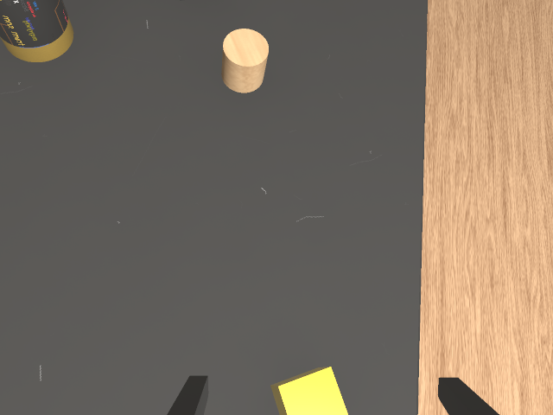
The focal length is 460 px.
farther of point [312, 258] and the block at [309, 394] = point [312, 258]
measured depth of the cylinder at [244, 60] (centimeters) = 30.5
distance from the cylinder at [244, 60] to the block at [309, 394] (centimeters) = 21.0
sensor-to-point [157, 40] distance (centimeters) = 33.7
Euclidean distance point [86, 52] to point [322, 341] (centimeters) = 25.6
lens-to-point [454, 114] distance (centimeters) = 123.3
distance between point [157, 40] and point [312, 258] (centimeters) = 19.6
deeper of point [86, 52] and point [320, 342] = point [86, 52]
